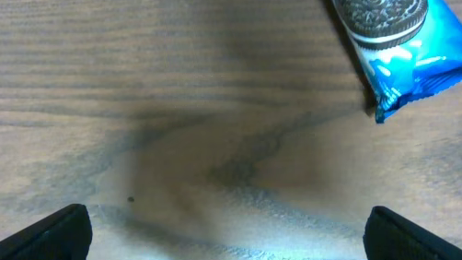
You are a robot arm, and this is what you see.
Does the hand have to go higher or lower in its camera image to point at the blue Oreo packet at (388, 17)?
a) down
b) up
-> b
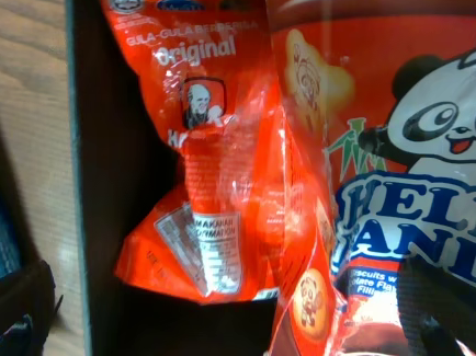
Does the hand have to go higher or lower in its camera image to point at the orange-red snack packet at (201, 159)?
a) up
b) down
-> a
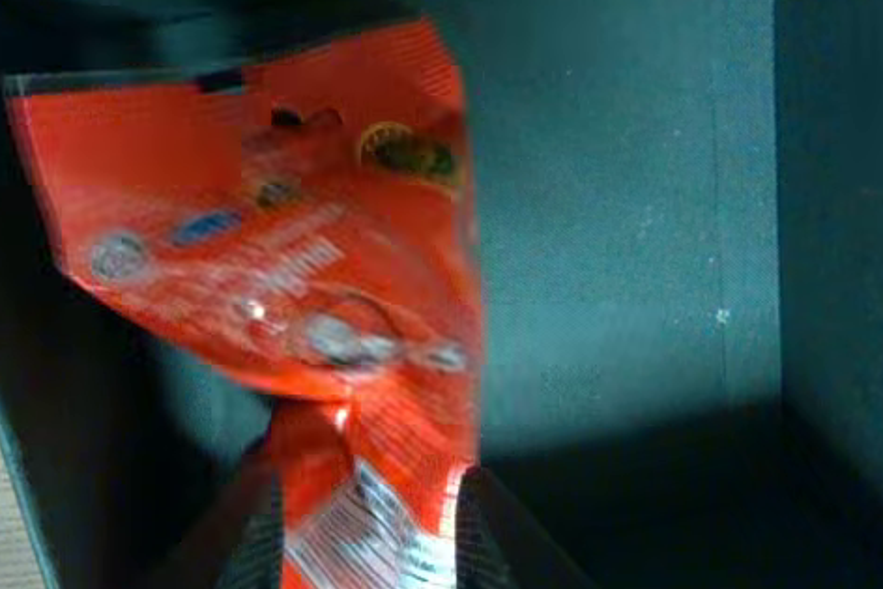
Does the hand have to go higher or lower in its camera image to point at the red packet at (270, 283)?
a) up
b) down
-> a
